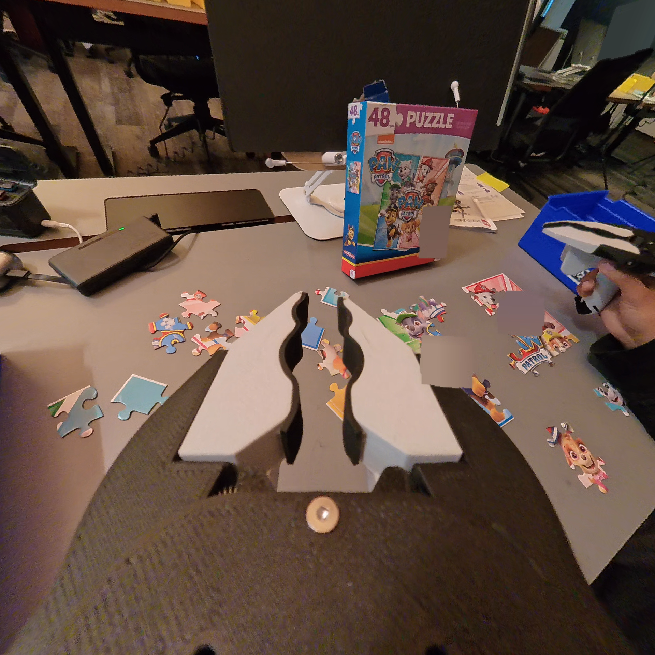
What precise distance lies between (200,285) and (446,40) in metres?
0.47

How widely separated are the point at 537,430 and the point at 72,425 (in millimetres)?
503

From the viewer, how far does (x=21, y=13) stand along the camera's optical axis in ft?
7.35

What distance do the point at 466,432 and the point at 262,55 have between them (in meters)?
0.40

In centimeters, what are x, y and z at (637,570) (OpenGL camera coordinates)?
(31.5, -24.8, -28.0)

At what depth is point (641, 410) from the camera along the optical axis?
367 millimetres

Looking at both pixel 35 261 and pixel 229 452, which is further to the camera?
pixel 35 261

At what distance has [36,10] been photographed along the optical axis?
978mm

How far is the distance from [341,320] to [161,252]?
0.36m

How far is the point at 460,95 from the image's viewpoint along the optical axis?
1.355 feet

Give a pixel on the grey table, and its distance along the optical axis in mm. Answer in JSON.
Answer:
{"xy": [248, 262], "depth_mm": 421}

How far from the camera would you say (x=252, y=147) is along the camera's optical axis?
1.066ft

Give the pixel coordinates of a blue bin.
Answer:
[567,216]

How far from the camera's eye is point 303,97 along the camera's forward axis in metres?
0.33

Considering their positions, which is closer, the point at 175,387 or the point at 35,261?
the point at 175,387

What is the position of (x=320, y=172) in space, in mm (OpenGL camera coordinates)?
(-12, 257, -456)

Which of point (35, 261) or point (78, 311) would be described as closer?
point (78, 311)

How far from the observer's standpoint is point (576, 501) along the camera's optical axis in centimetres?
29.6

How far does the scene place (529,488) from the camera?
2.29 inches
